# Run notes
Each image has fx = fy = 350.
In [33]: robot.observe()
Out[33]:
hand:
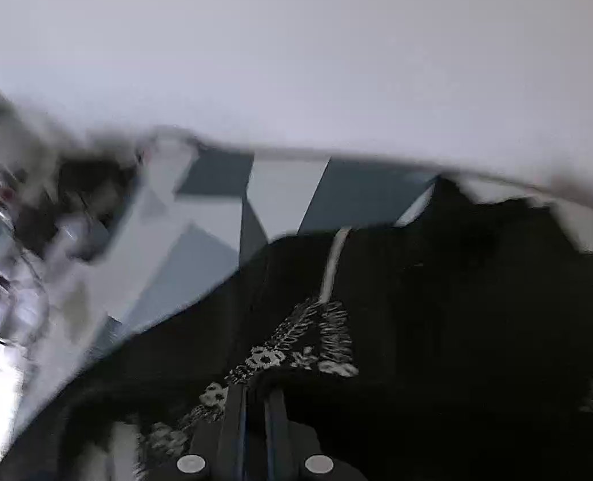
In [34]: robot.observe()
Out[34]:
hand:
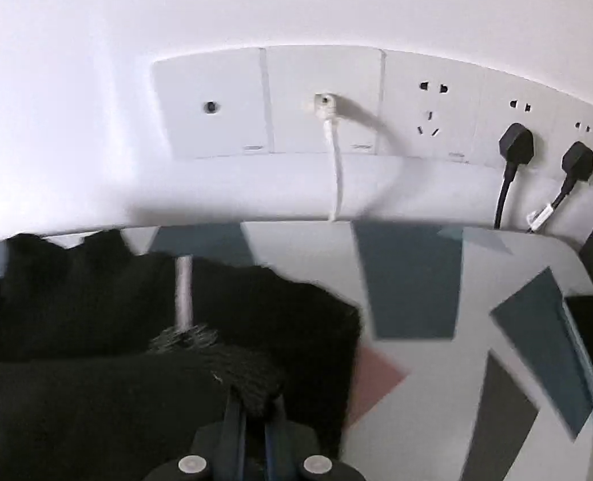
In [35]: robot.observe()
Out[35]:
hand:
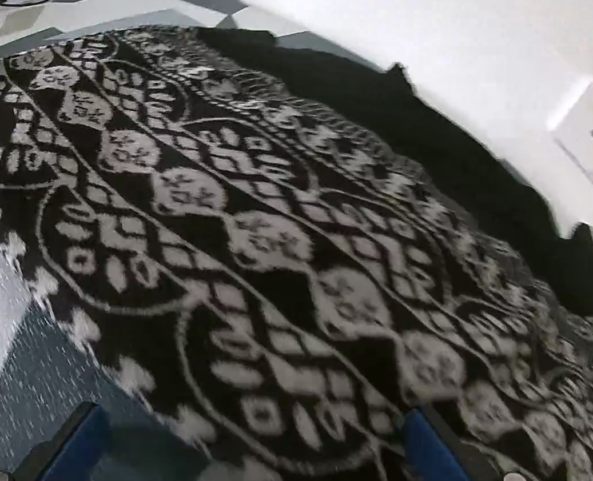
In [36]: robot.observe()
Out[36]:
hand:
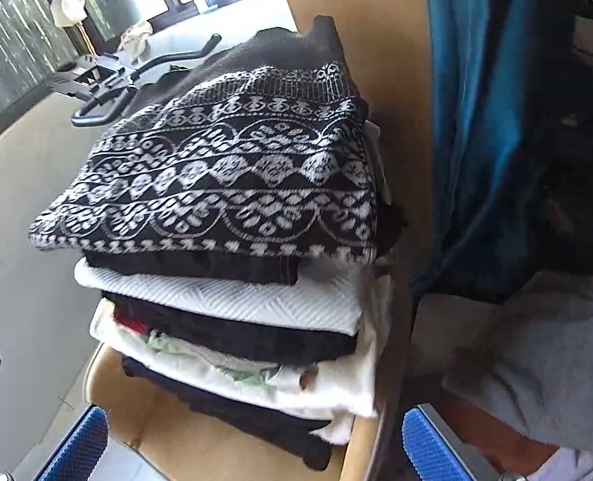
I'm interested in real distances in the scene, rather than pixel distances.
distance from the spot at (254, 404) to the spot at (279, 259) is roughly twenty-four centimetres
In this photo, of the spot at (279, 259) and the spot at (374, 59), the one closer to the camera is the spot at (279, 259).
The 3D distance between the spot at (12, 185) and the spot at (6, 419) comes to ninety-two centimetres.
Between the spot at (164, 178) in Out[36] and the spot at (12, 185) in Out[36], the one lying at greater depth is the spot at (12, 185) in Out[36].
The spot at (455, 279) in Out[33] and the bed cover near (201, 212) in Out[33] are twenty-eight centimetres apart.
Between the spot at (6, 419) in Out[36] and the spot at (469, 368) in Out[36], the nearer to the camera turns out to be the spot at (469, 368) in Out[36].
